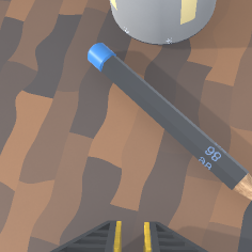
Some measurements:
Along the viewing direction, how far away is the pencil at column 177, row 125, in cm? 16
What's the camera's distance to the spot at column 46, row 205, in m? 0.16
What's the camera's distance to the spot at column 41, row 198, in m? 0.16
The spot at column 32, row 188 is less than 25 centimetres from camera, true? yes
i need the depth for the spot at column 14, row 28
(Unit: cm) 20
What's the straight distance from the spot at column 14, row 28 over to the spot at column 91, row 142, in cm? 8
